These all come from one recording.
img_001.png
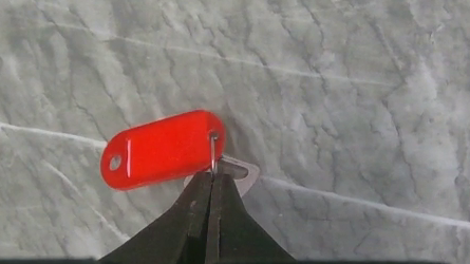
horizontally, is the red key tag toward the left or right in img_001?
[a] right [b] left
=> [b] left
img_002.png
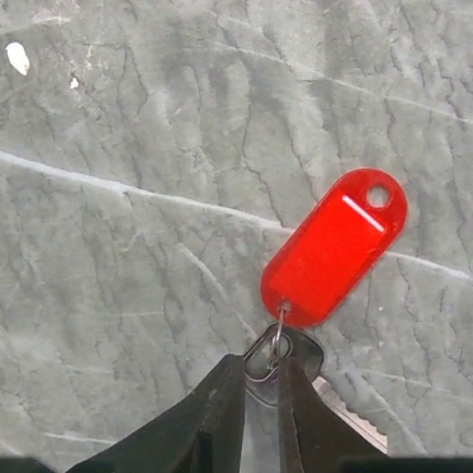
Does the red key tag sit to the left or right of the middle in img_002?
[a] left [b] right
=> [b] right
